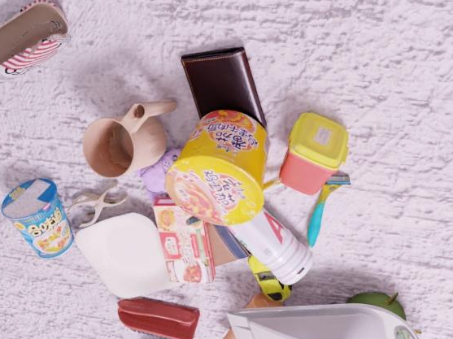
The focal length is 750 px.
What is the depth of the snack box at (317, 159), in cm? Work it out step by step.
Edges: (329, 118), (299, 191)
Actual span ≈ 10.7 cm
Span in the image = √((329 − 299)² + (191 − 118)²) = 79 px
Depth = focal length × actual span / span in the image = 750 × 10.7 / 79 = 101.6 cm
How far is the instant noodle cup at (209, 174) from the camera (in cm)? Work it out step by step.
Edges: (217, 110), (217, 225)
Actual span ≈ 15.9 cm
Span in the image = 225 − 110 = 115 px
Depth = focal length × actual span / span in the image = 750 × 15.9 / 115 = 103.7 cm
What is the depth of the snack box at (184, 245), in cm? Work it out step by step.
Edges: (166, 196), (187, 283)
Actual span ≈ 14.0 cm
Span in the image = √((187 − 166)² + (283 − 196)²) = 89 px
Depth = focal length × actual span / span in the image = 750 × 14.0 / 89 = 118.0 cm
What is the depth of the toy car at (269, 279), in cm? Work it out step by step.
Edges: (247, 260), (290, 295)
Actual span ≈ 8.8 cm
Span in the image = √((290 − 247)² + (295 − 260)²) = 55 px
Depth = focal length × actual span / span in the image = 750 × 8.8 / 55 = 120.0 cm
